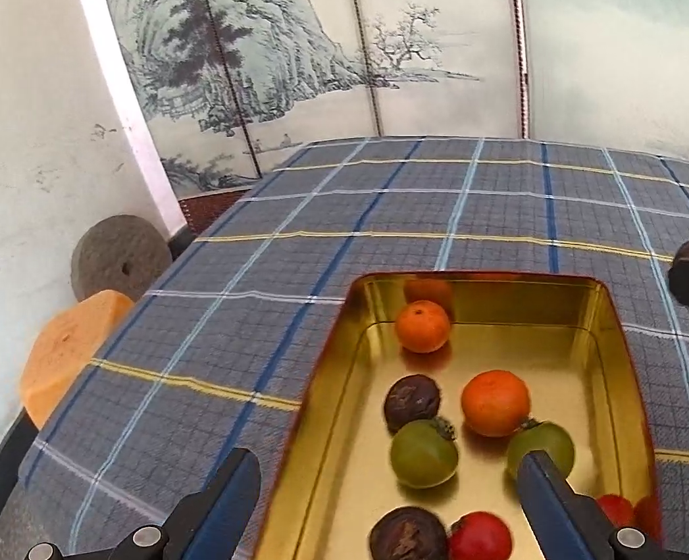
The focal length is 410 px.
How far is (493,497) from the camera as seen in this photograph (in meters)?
0.183

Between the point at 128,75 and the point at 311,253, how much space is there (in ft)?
5.033

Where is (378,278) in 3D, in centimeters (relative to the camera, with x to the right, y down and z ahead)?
(2.4, -0.1, 28.1)

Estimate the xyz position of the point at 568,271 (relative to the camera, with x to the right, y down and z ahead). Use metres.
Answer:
(0.196, -0.013, 0.318)

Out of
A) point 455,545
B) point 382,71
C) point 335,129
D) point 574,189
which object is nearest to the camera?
point 455,545

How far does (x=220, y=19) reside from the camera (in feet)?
3.686

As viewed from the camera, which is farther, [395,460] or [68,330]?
[68,330]

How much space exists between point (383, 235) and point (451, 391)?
0.213 m

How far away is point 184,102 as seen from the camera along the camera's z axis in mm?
1382

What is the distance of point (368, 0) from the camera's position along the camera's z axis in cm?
95.5

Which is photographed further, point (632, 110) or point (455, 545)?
point (632, 110)

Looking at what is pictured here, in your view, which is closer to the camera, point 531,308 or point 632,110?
point 531,308

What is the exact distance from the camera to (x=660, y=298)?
0.266 meters

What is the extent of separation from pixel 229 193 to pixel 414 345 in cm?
149.7

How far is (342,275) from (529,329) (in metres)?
0.179

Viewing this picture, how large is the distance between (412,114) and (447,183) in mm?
696

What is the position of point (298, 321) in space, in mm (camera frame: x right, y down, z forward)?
(-39, 35, 340)

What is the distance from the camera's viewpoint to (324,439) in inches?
8.85

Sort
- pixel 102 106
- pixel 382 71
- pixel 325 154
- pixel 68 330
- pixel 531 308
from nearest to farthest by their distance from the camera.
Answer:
pixel 531 308
pixel 325 154
pixel 68 330
pixel 382 71
pixel 102 106

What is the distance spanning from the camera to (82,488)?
24.2 cm

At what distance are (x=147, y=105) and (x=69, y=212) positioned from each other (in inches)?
20.70

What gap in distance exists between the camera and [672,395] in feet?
0.640

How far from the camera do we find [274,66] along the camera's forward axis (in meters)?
1.198
